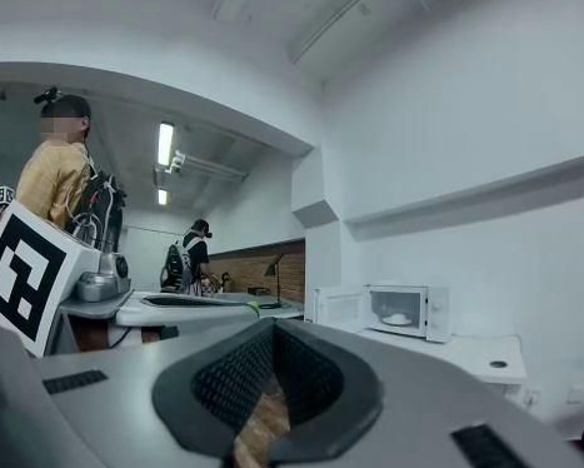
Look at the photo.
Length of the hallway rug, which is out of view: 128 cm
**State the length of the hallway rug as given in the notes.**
The hallway rug is 128 cm long.

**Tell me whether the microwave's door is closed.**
No, the microwave's door is open.

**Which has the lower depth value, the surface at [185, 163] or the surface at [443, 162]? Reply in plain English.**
Checking the surface at [185, 163] against the surface at [443, 162], the one with less depth is the surface at [443, 162].

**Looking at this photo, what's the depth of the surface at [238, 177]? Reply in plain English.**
From the lens, the surface at [238, 177] is about 3.57 metres away.

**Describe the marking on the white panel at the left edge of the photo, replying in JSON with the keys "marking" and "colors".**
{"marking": "blocky square marker pattern", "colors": ["black", "white"]}

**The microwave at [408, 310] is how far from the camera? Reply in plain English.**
The camera sees the microwave at [408, 310] at a depth of 0.87 metres.

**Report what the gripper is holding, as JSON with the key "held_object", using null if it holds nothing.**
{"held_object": null}

